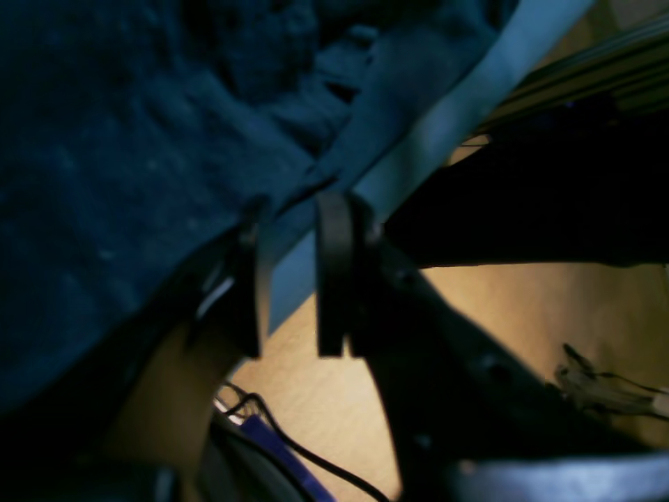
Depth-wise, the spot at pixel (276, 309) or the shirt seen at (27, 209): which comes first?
shirt seen at (27, 209)

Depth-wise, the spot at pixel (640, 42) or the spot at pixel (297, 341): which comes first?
spot at pixel (640, 42)

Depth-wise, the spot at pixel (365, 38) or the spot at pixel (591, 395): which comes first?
spot at pixel (365, 38)

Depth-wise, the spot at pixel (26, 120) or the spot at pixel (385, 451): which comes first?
spot at pixel (26, 120)

